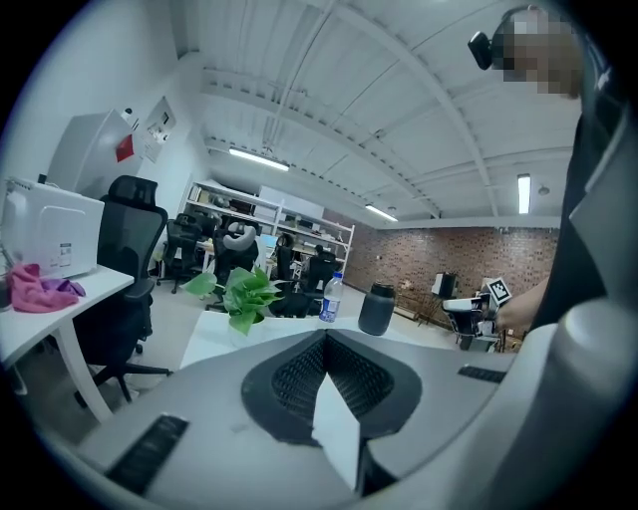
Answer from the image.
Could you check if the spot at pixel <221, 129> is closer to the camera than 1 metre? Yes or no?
No
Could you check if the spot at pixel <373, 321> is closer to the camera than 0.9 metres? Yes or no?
Yes
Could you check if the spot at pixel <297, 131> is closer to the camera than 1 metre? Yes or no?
No
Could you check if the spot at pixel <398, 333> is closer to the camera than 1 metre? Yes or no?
Yes
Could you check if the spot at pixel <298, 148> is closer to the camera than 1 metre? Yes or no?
No
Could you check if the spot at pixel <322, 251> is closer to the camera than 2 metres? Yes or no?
No
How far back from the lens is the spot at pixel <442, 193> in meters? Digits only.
2.69
